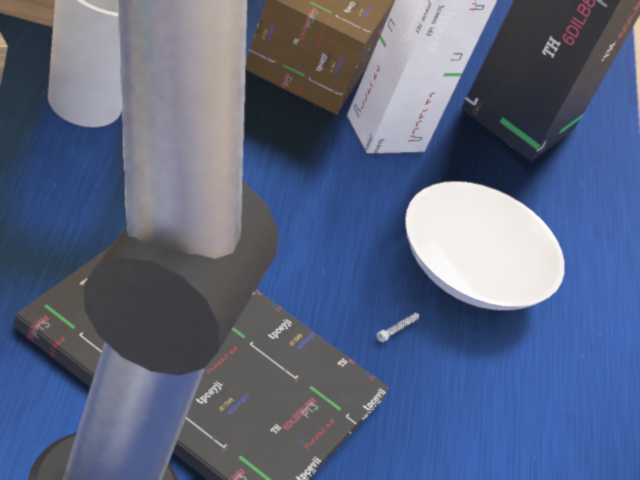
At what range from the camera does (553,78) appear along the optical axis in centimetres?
93.2

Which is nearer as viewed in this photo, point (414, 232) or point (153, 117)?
point (153, 117)

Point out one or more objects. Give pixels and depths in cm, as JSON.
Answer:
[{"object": "bowl", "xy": [483, 246], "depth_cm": 88.7}]

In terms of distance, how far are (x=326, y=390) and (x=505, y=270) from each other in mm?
181

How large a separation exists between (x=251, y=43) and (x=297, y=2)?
46 mm

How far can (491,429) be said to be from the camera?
30.82 inches

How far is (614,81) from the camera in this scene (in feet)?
3.55

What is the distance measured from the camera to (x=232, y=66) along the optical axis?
0.46 meters

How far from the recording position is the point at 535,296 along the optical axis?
0.85m

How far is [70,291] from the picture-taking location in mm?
746

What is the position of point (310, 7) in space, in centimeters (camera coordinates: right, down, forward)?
(-0.6, -15.4, 90.9)

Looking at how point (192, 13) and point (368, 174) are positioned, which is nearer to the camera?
point (192, 13)

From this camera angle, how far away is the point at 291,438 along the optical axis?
2.368 feet

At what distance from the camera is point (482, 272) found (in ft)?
2.85

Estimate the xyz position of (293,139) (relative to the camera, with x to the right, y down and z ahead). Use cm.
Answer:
(-1.8, -6.7, 91.1)

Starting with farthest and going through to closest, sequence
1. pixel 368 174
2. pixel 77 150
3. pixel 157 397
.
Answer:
pixel 368 174 → pixel 77 150 → pixel 157 397

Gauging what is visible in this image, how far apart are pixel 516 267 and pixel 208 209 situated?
0.42m

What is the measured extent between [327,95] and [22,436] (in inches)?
13.96
